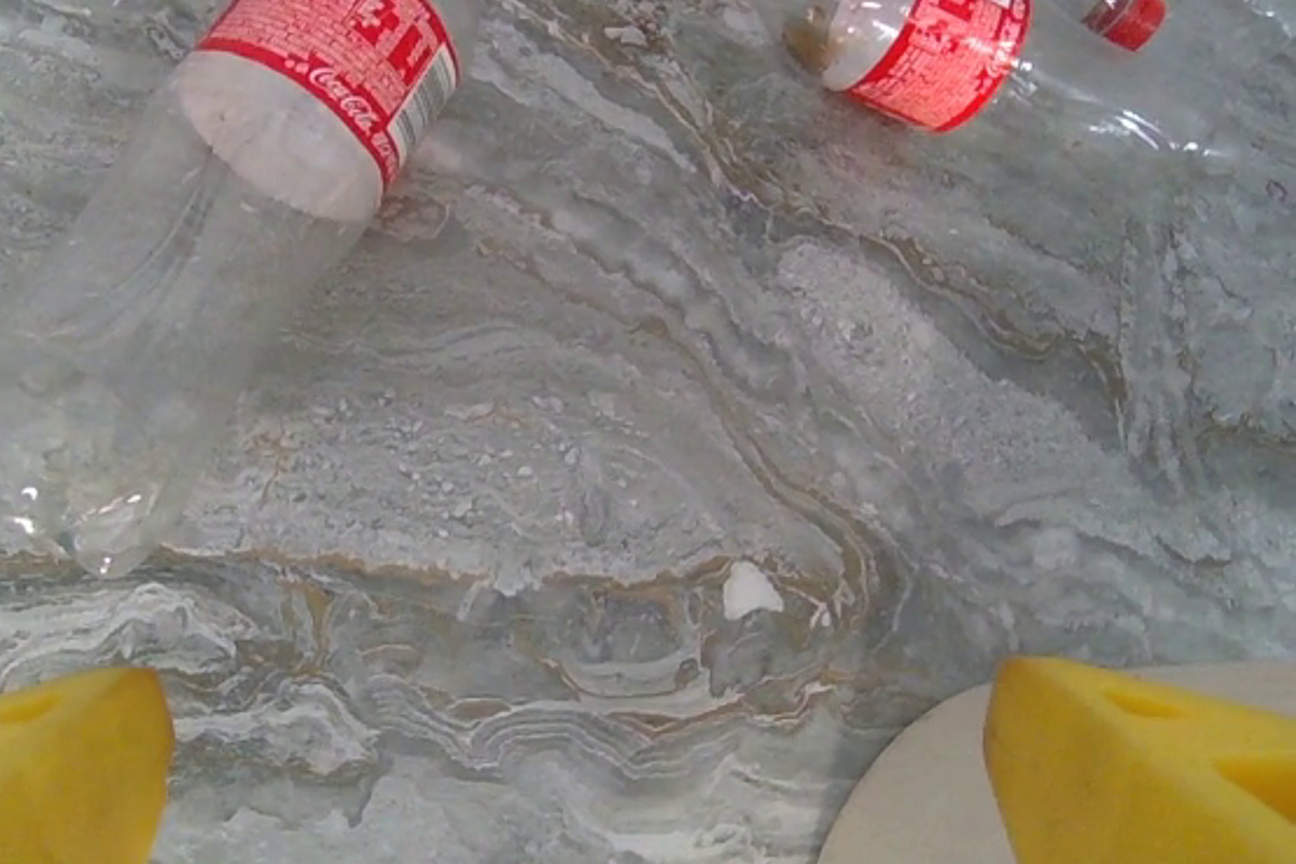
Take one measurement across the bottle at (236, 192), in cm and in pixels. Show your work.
Real span ≈ 5.8 cm
Edge pixels: (143, 120), (333, 267)
Apparent span = √((333 − 143)² + (267 − 120)²) = 240 px
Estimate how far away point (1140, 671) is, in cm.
33.6
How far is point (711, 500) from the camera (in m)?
0.296
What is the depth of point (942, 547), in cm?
32.3
